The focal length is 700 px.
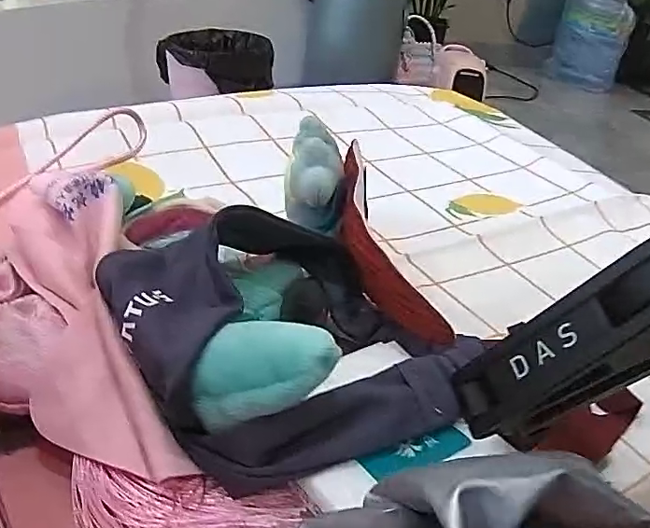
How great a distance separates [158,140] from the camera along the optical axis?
16.73 inches

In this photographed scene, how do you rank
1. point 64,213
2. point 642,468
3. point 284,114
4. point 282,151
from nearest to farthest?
1. point 642,468
2. point 64,213
3. point 282,151
4. point 284,114

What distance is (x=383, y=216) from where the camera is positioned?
0.367m

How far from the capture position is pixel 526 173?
17.38 inches

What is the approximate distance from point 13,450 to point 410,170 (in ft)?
0.949

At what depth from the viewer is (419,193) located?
15.59 inches

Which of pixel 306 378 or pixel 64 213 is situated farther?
pixel 64 213

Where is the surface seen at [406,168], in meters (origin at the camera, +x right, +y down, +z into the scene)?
(0.049, -0.059, 0.428)

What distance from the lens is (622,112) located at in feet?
7.517

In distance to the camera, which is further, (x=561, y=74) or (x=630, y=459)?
(x=561, y=74)

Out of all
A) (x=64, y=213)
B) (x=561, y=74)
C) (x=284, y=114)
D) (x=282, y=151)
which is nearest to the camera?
(x=64, y=213)

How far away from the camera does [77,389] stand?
0.692 ft

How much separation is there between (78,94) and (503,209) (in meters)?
1.415

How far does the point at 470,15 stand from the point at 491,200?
7.118ft

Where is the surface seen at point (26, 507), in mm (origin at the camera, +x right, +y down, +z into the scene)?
(-96, 69, 193)

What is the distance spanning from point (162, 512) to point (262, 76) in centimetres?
130.8

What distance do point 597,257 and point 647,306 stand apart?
0.681 feet

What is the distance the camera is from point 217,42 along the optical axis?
1.424m

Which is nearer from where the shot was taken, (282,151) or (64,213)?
(64,213)

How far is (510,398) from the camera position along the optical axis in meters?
0.190

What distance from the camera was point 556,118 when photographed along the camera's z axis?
2.035 metres

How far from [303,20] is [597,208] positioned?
1.495 m

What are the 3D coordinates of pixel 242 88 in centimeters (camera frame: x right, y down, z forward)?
(-17.8, -35.8, 139.5)
